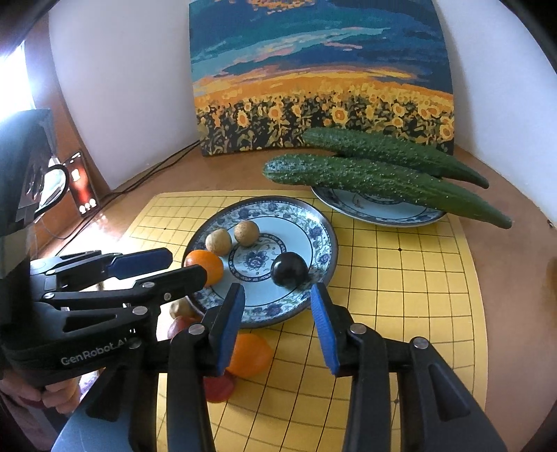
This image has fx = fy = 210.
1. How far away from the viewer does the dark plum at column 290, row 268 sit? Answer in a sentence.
The camera sees the dark plum at column 290, row 268 at a depth of 16.0 centimetres.
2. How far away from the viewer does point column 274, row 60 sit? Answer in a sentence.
The camera sees point column 274, row 60 at a depth of 28.1 centimetres.
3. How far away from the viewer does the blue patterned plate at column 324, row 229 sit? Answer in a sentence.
The camera sees the blue patterned plate at column 324, row 229 at a depth of 20.0 centimetres.
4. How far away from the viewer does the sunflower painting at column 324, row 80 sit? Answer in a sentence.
The camera sees the sunflower painting at column 324, row 80 at a depth of 28.3 centimetres.
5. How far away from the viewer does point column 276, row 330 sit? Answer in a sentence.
The camera sees point column 276, row 330 at a depth of 15.5 centimetres.
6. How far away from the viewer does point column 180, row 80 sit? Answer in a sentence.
The camera sees point column 180, row 80 at a depth of 36.2 centimetres.
